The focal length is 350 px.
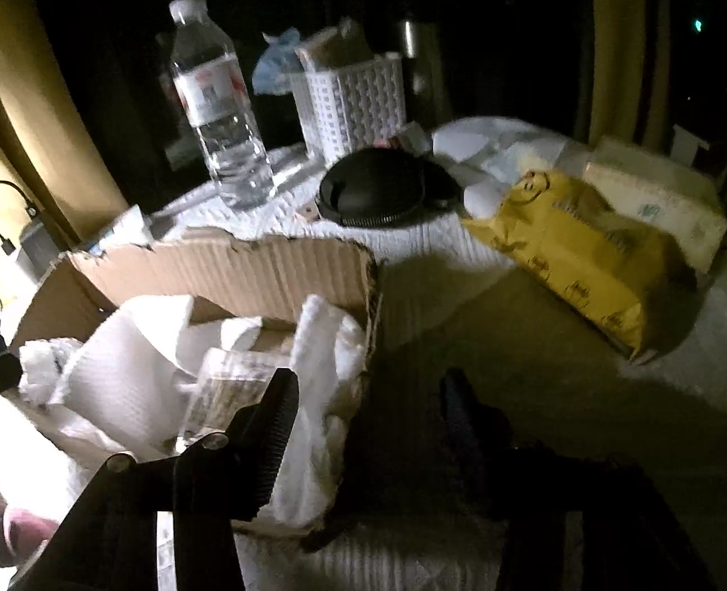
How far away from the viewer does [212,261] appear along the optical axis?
18.3 centimetres

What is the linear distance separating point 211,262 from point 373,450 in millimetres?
134

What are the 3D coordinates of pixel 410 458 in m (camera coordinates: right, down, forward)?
(0.023, 0.080, 0.156)

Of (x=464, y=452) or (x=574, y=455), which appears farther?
(x=574, y=455)

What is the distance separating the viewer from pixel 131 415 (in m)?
0.146

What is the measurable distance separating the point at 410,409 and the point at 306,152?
1.134ft

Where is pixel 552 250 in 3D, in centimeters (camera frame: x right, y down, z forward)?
(10.8, -2.5, 17.6)

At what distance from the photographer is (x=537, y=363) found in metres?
0.179

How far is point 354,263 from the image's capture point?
165 mm

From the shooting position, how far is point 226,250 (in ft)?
0.579

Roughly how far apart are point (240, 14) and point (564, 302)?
46.3 centimetres

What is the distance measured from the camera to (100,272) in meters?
0.212

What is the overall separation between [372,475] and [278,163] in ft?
1.185

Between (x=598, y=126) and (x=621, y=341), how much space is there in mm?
534

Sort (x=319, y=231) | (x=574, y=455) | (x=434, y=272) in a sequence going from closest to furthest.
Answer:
(x=574, y=455) < (x=434, y=272) < (x=319, y=231)

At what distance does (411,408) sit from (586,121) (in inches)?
24.98

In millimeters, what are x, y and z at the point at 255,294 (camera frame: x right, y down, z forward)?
(-62, 0, 194)

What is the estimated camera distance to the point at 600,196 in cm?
19.6

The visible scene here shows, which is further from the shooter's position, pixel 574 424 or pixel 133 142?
pixel 133 142

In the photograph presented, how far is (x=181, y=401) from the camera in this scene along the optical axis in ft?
0.558

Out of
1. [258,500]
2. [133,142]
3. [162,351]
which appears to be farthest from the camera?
[133,142]

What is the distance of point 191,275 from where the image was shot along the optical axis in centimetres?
19.4

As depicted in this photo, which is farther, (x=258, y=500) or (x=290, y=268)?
(x=290, y=268)
